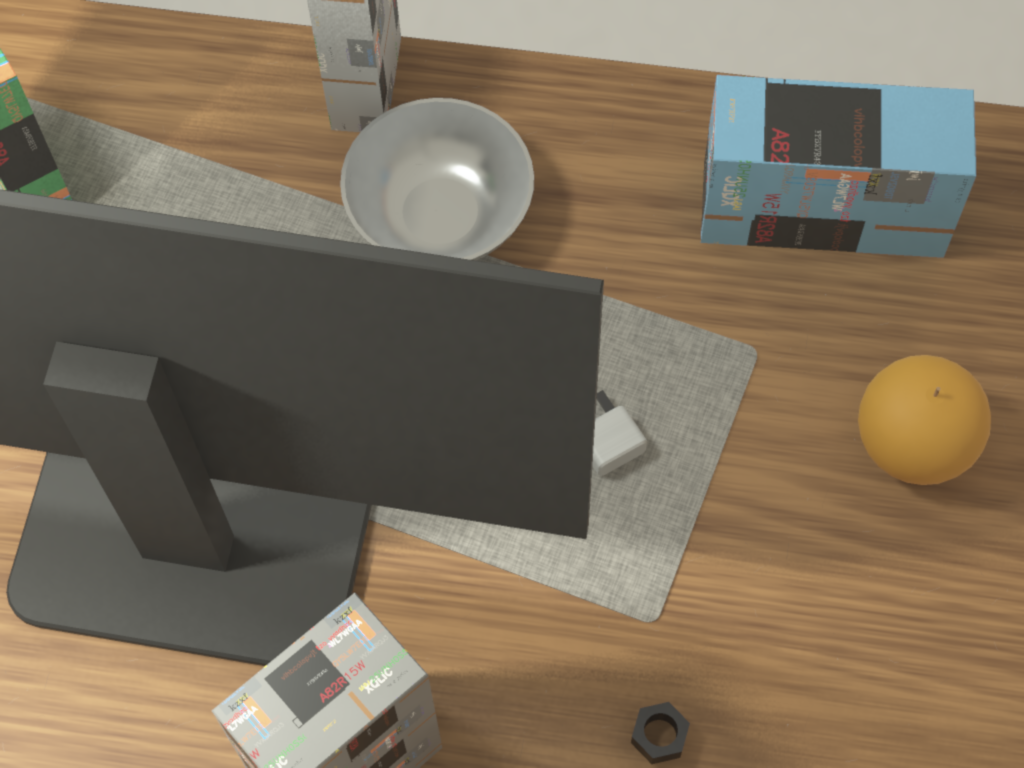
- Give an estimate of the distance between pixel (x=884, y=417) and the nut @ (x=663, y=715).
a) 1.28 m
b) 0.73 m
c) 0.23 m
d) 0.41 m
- c
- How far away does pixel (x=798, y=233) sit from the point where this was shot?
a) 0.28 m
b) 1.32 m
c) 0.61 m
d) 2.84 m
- b
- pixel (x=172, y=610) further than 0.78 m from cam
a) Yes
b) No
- a
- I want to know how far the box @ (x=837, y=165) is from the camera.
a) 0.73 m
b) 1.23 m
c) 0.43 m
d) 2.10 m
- b
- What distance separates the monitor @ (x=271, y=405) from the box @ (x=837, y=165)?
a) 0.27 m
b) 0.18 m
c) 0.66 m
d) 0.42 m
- d
